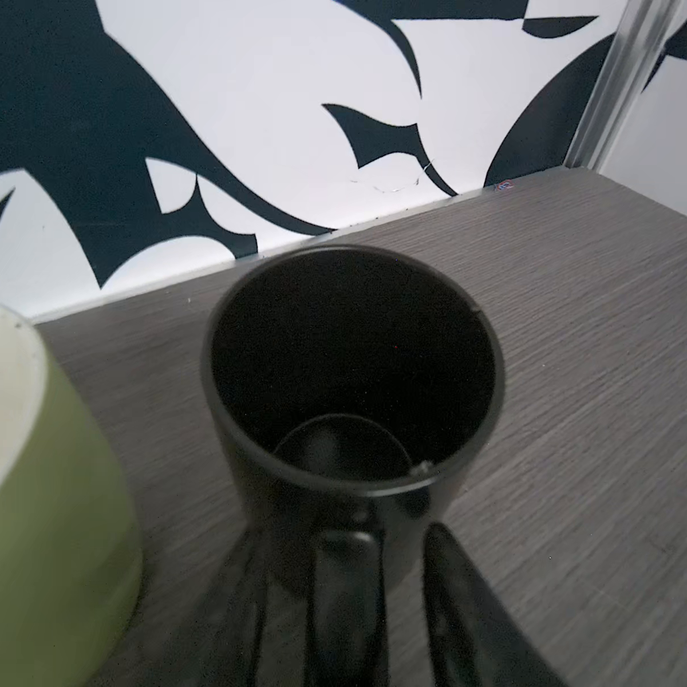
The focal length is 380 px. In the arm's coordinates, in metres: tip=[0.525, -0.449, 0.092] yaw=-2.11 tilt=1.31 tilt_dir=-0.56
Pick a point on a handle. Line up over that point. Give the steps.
Handle: at (348, 642)
Where the gripper would land: (338, 550)
Offset right in the image ≈ 0.001 m
Offset up in the image ≈ -0.019 m
Image right, in the arm's axes = (cos(yaw), sin(yaw)) = (cos(-2.11), sin(-2.11)) = (-0.513, -0.858)
Image up, in the arm's axes = (-sin(yaw), cos(yaw)) = (0.858, -0.513)
Move = offset right × image right + offset up × image up = 0.001 × (-0.513, -0.858) + (-0.019) × (0.858, -0.513) = (-0.017, 0.009) m
Goal = tip + move = (0.525, -0.449) + (-0.017, 0.009) = (0.508, -0.440) m
Distance to move = √((-0.017)² + 0.009²) = 0.019 m
Lined up before moving (within 0.02 m)? 0.019 < 0.02, so yes
